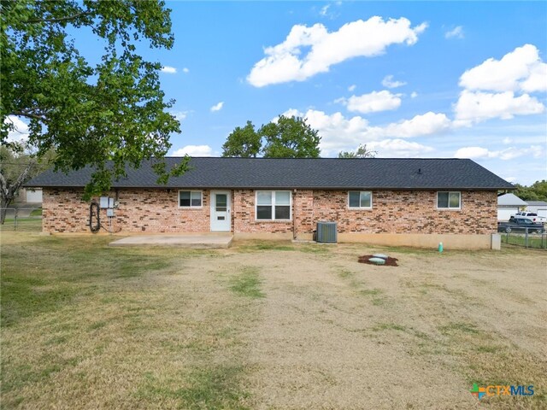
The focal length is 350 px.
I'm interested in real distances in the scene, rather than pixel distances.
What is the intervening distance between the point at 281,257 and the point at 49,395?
30.5 ft

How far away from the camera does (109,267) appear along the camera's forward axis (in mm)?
10141

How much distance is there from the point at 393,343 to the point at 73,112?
638 cm

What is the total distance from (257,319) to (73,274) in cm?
593

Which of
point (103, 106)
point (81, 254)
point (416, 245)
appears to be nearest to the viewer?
point (103, 106)

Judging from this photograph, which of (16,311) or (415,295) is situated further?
(415,295)

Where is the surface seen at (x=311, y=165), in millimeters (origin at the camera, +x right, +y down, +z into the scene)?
(2218, -2318, 20234)

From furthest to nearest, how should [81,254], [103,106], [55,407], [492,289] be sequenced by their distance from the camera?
[81,254] > [492,289] > [103,106] > [55,407]

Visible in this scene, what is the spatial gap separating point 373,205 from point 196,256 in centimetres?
923

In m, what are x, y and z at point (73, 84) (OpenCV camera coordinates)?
(-3.55, -2.14, 6.14)

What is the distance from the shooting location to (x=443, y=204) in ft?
56.3

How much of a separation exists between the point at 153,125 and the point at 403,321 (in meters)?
6.02

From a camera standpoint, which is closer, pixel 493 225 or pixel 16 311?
pixel 16 311

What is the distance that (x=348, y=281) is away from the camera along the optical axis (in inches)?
355

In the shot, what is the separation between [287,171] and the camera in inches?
748

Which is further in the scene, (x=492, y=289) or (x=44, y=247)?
(x=44, y=247)

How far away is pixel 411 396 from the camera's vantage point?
363cm

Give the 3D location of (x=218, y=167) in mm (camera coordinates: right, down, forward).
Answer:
(-3091, -2085, 19453)

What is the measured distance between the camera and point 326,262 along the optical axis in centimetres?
1166

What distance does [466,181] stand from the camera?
17.4 m

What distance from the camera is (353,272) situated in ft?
33.1

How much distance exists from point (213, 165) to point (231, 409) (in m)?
17.3

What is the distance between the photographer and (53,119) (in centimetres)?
638
